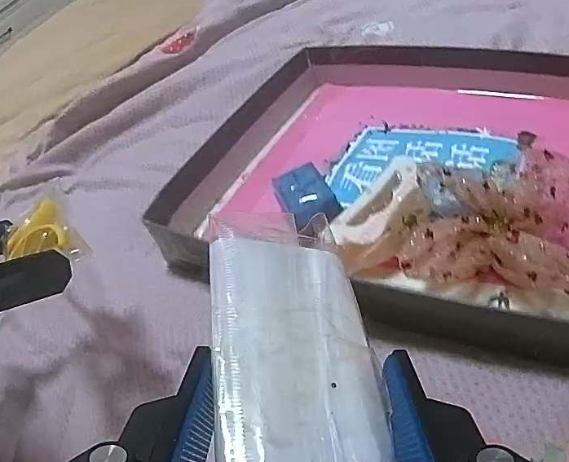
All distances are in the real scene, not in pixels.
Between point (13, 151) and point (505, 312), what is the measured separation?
0.629 meters

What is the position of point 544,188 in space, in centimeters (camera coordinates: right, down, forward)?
(13.2, -2.2, 23.0)

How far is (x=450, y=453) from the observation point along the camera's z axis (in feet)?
0.251

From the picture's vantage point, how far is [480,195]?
0.246m

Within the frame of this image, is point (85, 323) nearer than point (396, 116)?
Yes

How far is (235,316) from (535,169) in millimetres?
189

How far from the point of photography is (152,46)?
688 mm

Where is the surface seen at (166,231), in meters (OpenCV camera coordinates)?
(-0.070, 0.000, 0.293)

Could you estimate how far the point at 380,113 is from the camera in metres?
0.377

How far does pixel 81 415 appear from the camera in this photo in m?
0.257

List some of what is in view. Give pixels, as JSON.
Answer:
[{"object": "clear sleeve", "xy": [297, 356]}]

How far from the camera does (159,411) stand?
3.54 inches

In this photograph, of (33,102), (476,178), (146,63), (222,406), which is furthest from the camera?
(33,102)

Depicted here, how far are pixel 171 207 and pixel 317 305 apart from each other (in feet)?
0.705

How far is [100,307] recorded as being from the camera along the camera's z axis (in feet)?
1.029

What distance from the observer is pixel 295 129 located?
1.304 feet

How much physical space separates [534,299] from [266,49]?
0.384 m

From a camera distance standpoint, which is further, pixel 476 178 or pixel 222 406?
pixel 476 178
